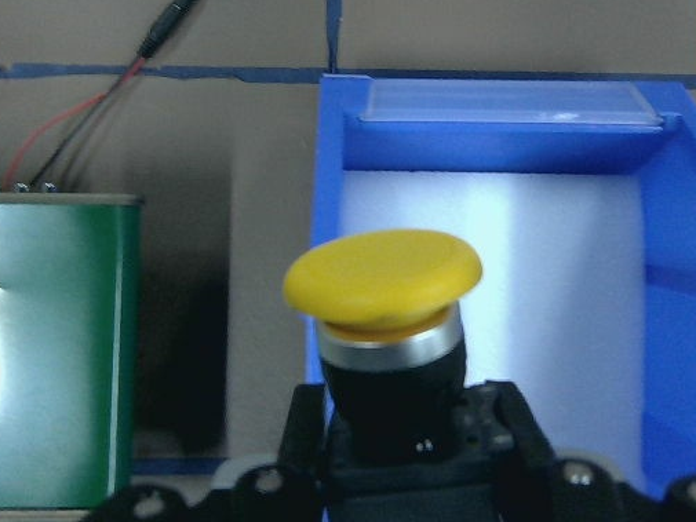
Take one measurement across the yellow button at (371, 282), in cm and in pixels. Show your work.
Real size ~ 4.2 cm
Opposite edges: (284, 295), (479, 267)
Size in pixels = sqrt((479 - 284)**2 + (295 - 267)**2) = 197 px
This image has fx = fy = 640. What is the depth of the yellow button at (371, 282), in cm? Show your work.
Depth = focal length * real size / size in pixels = 640 * 4.2 / 197 = 13.6 cm
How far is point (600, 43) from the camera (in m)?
0.400
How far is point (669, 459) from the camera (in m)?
0.338
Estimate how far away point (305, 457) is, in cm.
12.4
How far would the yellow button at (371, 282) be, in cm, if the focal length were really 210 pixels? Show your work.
Depth = focal length * real size / size in pixels = 210 * 4.2 / 197 = 4.5 cm
